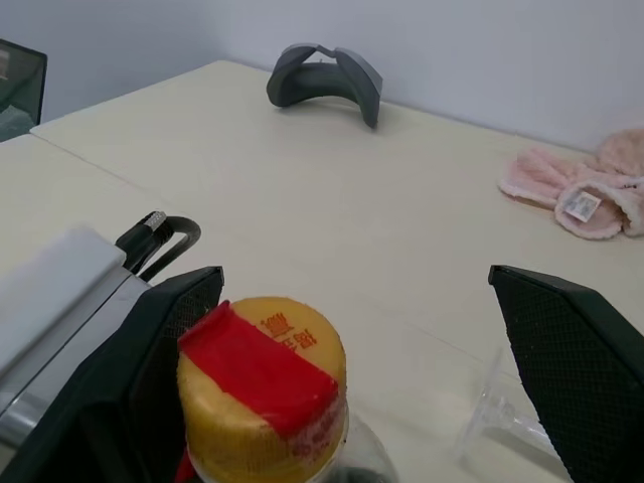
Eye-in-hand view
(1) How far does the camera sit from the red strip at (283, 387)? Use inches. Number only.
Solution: 2.4
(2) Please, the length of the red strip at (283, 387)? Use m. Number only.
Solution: 0.027
